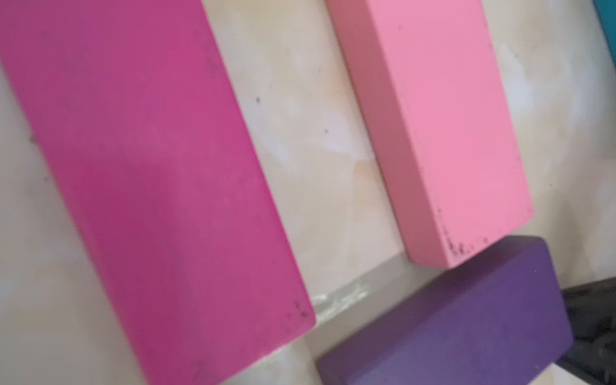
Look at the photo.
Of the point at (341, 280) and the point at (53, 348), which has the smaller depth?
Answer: The point at (53, 348) is nearer.
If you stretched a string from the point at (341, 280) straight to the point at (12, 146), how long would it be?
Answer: roughly 2.4 inches
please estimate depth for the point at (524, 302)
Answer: 3.6 inches from the camera.
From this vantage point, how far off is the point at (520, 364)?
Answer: About 3.6 inches from the camera.
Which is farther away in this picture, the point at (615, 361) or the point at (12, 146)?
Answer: The point at (615, 361) is the more distant one.
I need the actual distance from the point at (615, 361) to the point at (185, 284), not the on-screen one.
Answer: It's about 4.0 inches.
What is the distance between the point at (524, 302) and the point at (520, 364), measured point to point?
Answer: 0.5 inches or so.
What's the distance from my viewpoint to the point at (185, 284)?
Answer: About 2.7 inches.
